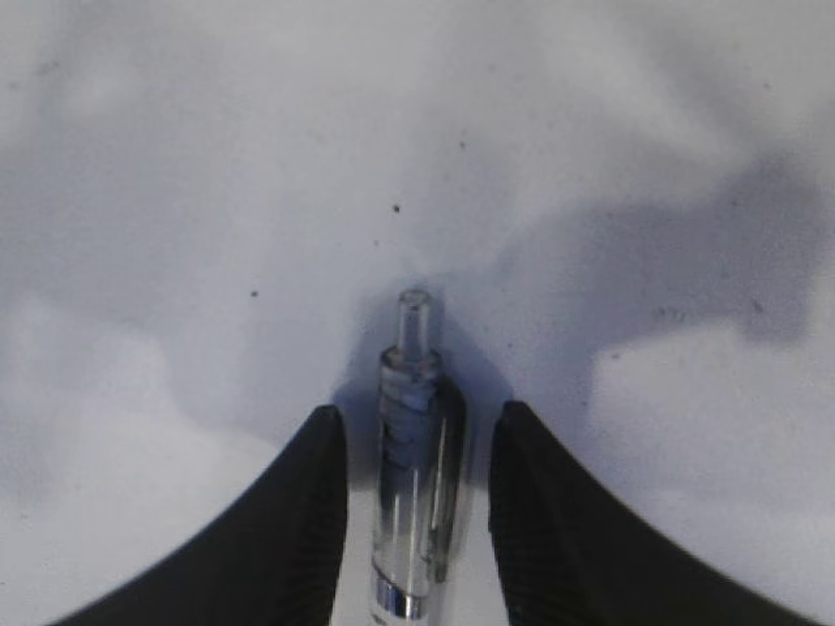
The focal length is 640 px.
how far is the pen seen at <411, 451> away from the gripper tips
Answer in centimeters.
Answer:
It measures 1.0 centimeters.
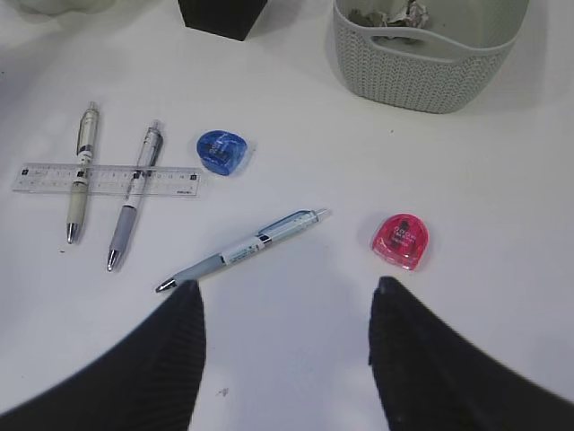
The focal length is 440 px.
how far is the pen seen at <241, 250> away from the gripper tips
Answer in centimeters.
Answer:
It measures 23.0 centimeters.
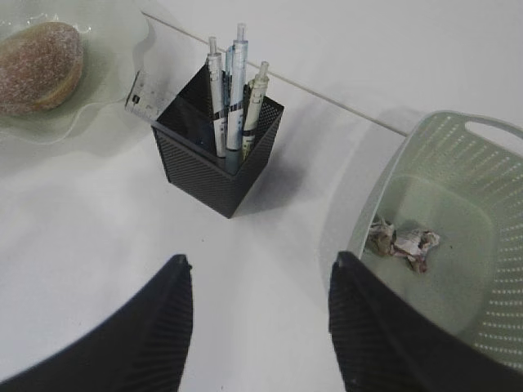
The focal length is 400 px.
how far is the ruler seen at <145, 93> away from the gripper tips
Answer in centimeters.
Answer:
It measures 18.9 centimeters.
